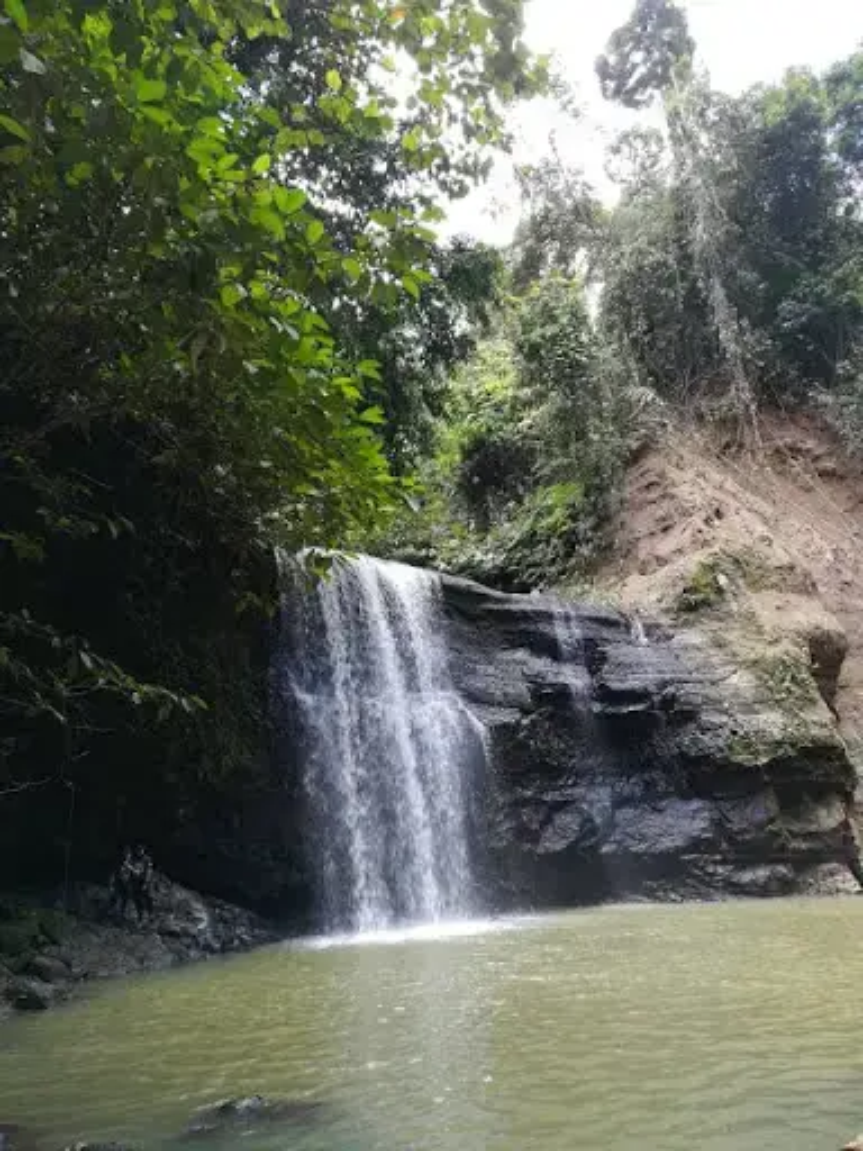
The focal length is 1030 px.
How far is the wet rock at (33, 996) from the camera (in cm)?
616.0
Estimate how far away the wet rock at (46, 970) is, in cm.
699.2
